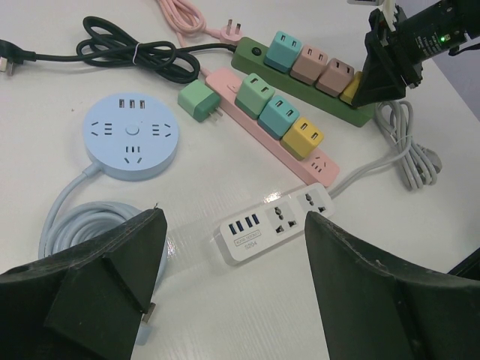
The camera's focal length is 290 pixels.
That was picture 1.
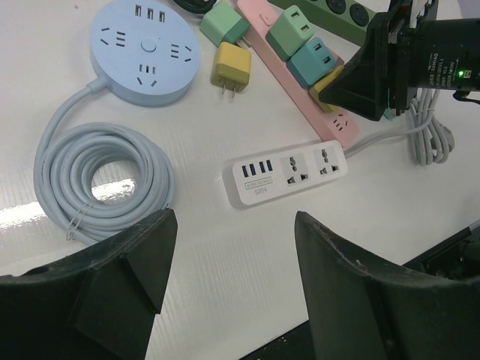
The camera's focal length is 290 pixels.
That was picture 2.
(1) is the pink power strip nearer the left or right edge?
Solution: right
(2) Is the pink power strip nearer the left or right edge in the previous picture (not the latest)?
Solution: right
